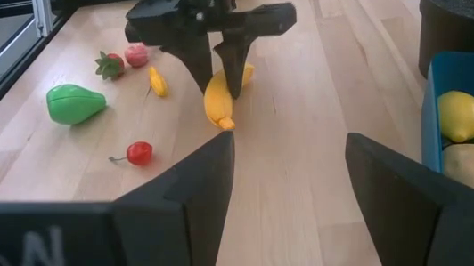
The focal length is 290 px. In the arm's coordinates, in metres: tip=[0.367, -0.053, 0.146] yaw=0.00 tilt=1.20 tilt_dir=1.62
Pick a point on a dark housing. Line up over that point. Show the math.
Dark housing: pixel (15, 244)
Spot straight below the gripper: below the picture
Offset right in the picture ≈ -0.035 m
Offset up in the picture ≈ -0.054 m (measured parallel to the ground, though from here the point appears above the landing spot)
Picture right, in the arm's axes = (cos(yaw), sin(yaw)) = (cos(0.00), sin(0.00)) = (1.000, 0.000)
Picture up, in the arm's axes = (-sin(yaw), cos(yaw)) = (0.000, 1.000)
Move = offset right × picture right + offset up × picture up = -0.035 × (1.000, 0.000) + (-0.054) × (0.000, 1.000) = (-0.035, -0.054) m
New position = tip + move = (0.367, -0.053) + (-0.035, -0.054) = (0.332, -0.107) m
Distance to move = √((-0.035)² + (-0.054)²) = 0.064 m
Lined up to begin with (within 0.02 m)? 0.064 ≥ 0.02, so no
